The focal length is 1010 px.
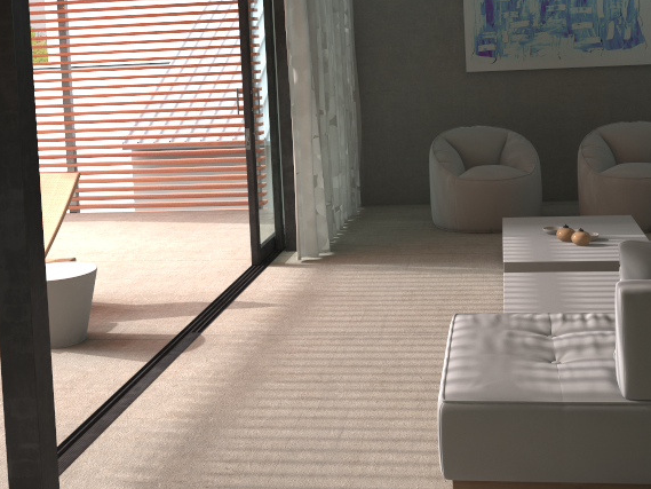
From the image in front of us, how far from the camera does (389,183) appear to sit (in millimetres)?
9612

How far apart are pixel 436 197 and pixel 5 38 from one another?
17.8 ft

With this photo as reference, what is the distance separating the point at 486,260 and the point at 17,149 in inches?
174

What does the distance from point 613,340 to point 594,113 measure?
5.68 metres

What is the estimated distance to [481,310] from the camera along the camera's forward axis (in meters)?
5.89

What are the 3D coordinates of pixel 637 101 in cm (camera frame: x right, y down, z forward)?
(284, -129, 906)

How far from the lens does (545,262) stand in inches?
233

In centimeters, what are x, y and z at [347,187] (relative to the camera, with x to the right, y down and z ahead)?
(19, -50, 889)

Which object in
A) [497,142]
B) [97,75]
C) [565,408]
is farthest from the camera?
[97,75]

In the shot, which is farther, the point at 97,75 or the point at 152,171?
the point at 97,75

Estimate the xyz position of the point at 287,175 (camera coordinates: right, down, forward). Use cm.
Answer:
(-29, -52, 768)

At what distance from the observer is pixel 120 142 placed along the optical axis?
16232 millimetres

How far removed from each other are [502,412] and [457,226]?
4784 mm

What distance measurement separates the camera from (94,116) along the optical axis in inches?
676

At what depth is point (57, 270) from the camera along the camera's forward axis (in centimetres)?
577

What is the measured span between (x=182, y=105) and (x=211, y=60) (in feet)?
4.59

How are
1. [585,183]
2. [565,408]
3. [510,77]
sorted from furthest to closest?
[510,77] → [585,183] → [565,408]

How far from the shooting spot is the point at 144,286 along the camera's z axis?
6998 mm

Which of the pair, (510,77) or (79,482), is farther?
(510,77)

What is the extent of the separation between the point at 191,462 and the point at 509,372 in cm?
129

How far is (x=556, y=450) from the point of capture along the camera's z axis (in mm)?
3419

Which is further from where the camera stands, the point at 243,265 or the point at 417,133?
the point at 417,133

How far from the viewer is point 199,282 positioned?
23.1 ft
